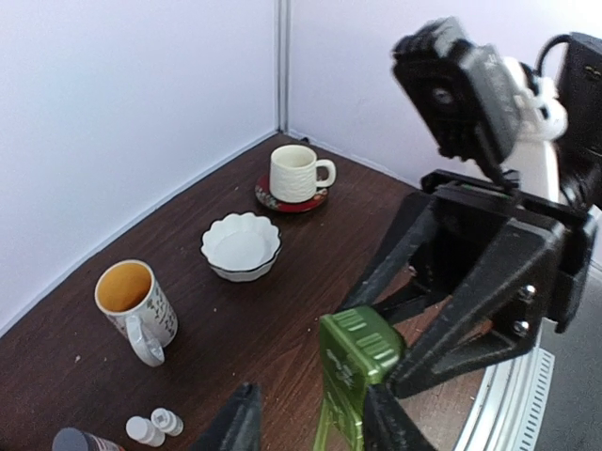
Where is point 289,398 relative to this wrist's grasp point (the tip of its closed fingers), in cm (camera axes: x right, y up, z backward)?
(-2.8, -16.7, -29.4)

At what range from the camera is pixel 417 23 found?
0.549 meters

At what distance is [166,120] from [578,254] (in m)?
0.703

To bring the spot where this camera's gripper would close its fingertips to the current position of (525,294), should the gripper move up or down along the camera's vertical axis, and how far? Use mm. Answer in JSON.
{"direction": "up", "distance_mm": 30}

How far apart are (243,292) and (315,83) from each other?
604 mm

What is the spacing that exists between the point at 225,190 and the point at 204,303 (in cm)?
29.7

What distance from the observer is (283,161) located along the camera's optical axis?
64.5 centimetres

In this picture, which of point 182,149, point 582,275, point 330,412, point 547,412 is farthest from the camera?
point 182,149

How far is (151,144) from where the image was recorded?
59.7 centimetres

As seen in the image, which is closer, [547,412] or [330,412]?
[330,412]

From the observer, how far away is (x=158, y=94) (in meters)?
0.555

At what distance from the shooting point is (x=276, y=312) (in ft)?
1.585

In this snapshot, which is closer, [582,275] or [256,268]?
[582,275]

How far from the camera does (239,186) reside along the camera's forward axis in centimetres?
70.4

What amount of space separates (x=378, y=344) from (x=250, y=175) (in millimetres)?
672

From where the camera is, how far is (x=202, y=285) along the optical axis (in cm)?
51.1

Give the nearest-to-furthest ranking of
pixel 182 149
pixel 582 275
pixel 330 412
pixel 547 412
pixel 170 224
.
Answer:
pixel 582 275 < pixel 330 412 < pixel 547 412 < pixel 170 224 < pixel 182 149

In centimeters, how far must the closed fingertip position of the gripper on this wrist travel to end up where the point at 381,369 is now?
2.6

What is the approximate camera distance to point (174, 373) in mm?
398

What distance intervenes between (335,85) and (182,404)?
78.5 cm

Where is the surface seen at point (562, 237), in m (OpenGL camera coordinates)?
(0.096, -0.001, -0.094)

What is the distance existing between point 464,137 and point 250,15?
0.759 meters

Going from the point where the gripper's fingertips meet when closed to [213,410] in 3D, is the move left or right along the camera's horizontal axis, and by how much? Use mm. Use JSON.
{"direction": "left", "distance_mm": 130}

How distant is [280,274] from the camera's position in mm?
535

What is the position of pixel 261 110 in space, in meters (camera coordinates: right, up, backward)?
(-0.136, 0.353, -0.841)

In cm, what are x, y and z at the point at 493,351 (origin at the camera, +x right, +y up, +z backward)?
(7.9, -5.0, -11.5)

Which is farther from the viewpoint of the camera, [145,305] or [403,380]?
[145,305]
